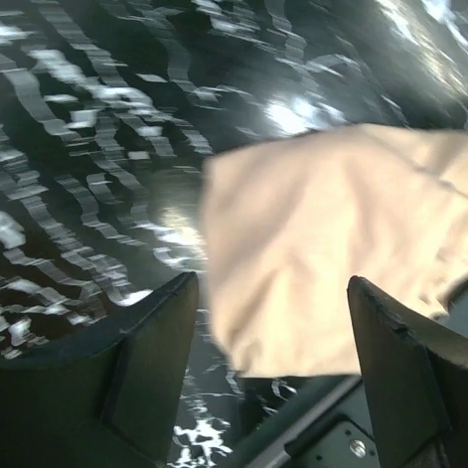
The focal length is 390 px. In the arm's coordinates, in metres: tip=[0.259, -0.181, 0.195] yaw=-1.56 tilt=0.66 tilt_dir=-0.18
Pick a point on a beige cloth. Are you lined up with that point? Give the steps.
Beige cloth: at (402, 209)
Spot straight below the gripper: (246, 215)
Error right in the picture: about 0.111 m
Error up in the picture: about 0.009 m
Picture right, in the arm's axes = (cos(yaw), sin(yaw)) = (cos(-1.56), sin(-1.56)) = (0.011, -1.000)
Picture up, in the arm's axes = (-sin(yaw), cos(yaw)) = (1.000, 0.011)
Move = error right * picture right + error up * picture up = 0.111 * (0.011, -1.000) + 0.009 * (1.000, 0.011) = (0.010, -0.111) m
Goal = tip + move = (0.259, -0.181) + (0.010, -0.111) = (0.269, -0.292) m
Length of the move = sqrt(0.010^2 + (-0.111)^2) = 0.111 m
Lined up (within 0.02 m)? 0.111 >= 0.02, so no
